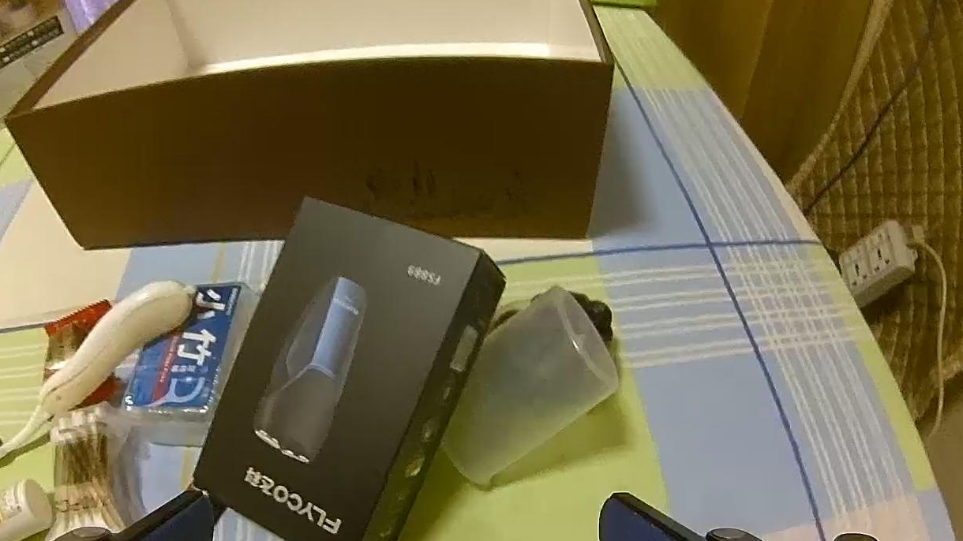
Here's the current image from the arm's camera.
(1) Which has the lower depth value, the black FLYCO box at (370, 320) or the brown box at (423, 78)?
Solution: the black FLYCO box
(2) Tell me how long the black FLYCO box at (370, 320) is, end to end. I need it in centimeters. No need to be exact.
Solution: 12 cm
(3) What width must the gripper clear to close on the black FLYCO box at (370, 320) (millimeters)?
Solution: 85 mm
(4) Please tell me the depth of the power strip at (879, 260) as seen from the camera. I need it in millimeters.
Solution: 550 mm
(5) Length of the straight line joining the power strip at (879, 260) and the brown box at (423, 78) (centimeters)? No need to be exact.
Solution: 65 cm
